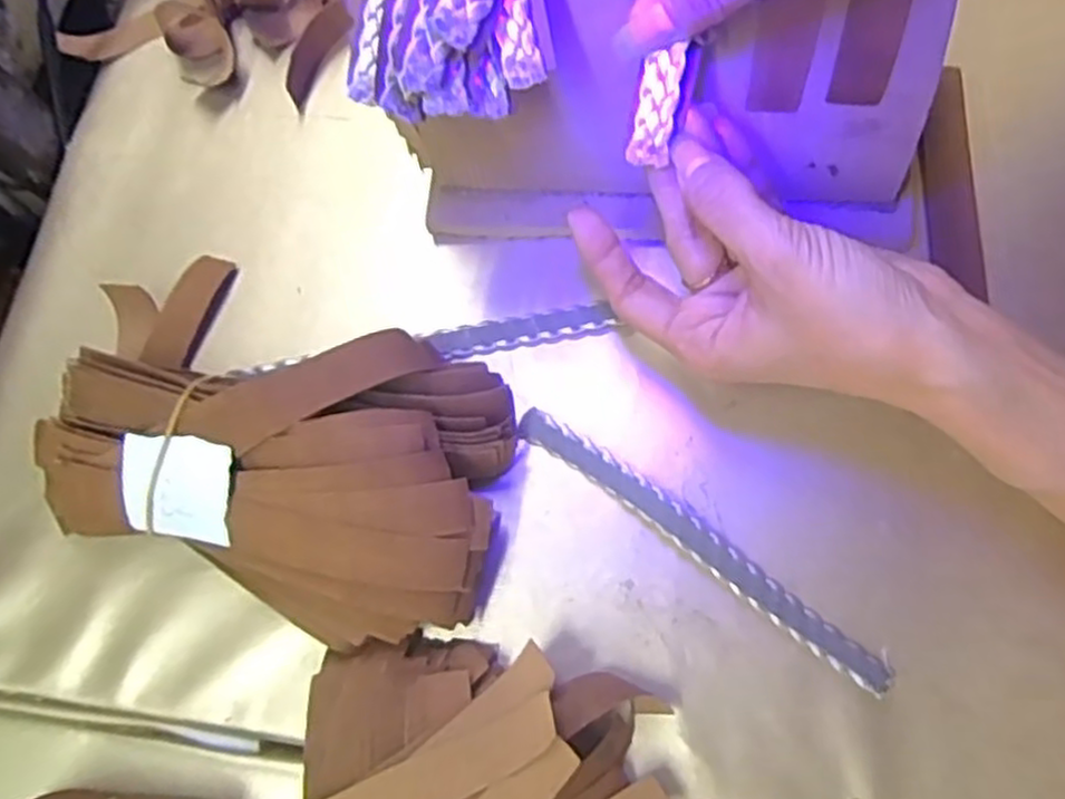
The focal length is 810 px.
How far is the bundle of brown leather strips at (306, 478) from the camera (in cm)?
31.3
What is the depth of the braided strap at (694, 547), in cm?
31.8
